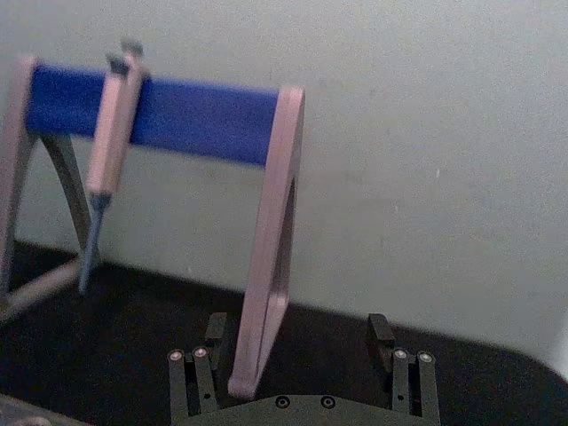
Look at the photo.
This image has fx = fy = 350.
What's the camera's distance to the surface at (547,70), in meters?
0.357 meters
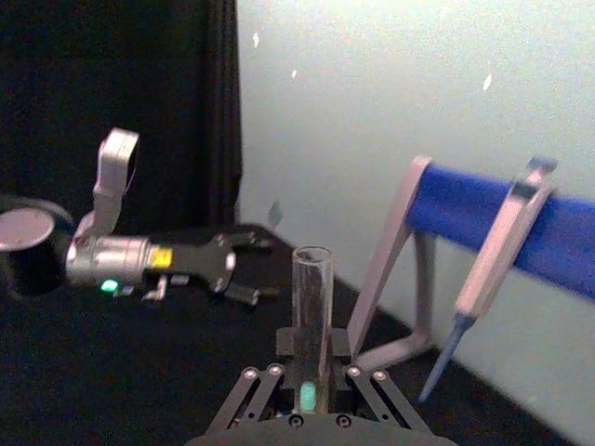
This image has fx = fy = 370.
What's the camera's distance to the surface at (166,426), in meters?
0.361 meters
